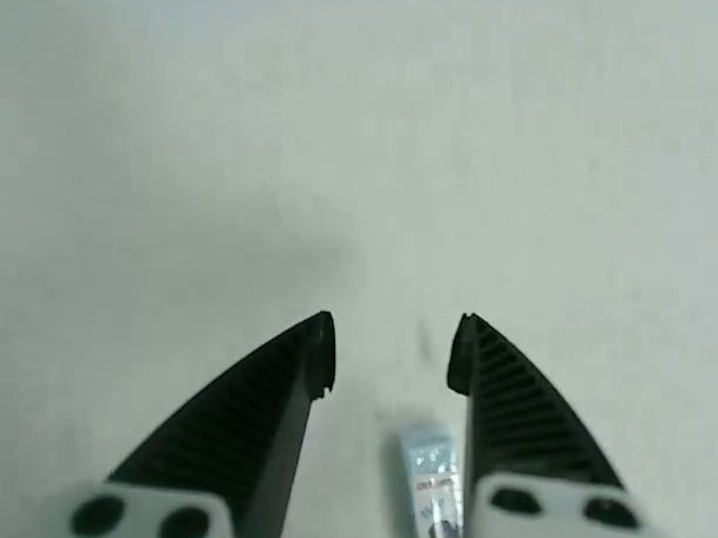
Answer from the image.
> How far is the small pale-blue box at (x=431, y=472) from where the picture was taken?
18.3 centimeters
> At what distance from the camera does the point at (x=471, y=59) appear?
19.5 centimeters
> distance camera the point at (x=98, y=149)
20.3 centimeters
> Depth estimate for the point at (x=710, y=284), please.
18.8 centimeters
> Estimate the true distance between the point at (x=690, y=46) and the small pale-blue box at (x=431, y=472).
17.9 centimeters
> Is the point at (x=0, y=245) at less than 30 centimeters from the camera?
yes
